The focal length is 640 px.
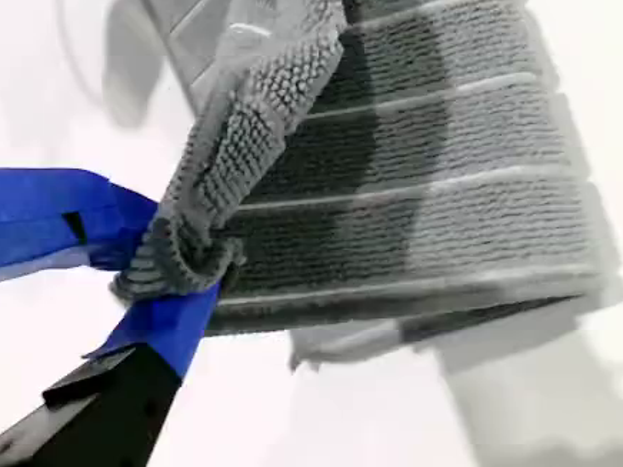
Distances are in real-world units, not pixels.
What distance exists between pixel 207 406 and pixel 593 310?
17.1cm

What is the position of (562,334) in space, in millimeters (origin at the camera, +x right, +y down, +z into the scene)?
(74, 30, 202)

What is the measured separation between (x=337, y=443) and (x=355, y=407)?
0.057ft

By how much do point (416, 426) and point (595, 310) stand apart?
0.073m

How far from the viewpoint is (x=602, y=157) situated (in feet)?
0.612

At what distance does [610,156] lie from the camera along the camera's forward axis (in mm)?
185

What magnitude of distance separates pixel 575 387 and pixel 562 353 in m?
0.010

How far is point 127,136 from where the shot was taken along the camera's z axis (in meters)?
0.311

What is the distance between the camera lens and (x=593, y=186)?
0.190 m

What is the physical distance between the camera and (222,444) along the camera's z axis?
0.290m

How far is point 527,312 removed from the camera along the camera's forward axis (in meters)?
0.206

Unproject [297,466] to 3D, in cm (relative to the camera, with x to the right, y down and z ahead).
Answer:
(-0.6, 9.3, 26.6)

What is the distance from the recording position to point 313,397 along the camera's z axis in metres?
0.256

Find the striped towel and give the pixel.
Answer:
(433, 150)

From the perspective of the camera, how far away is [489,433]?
8.63 inches
